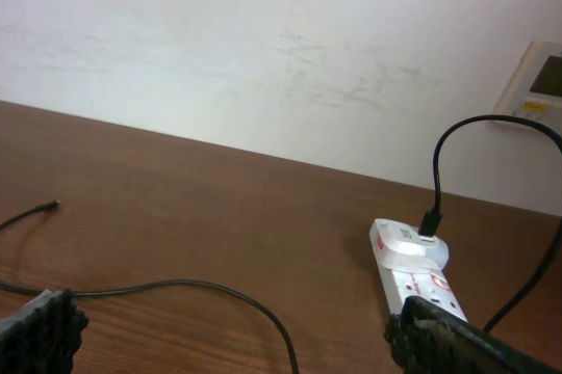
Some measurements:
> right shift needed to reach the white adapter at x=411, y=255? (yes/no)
yes
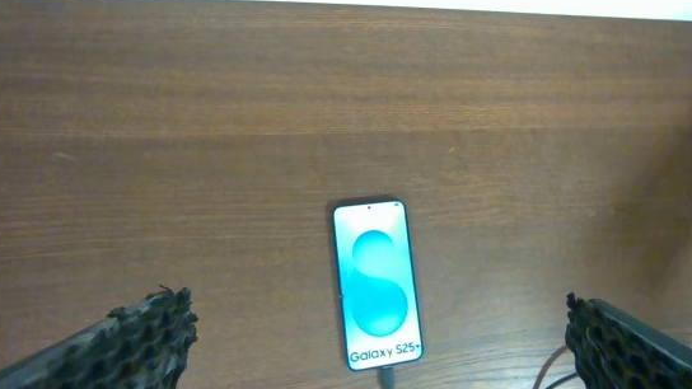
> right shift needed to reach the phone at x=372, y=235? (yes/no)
no
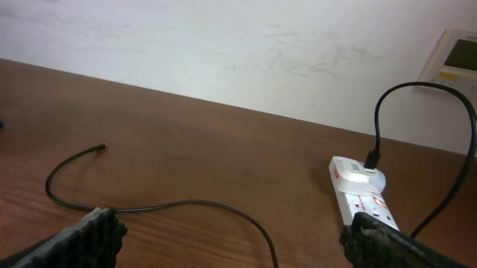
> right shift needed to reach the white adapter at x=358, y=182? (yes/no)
yes
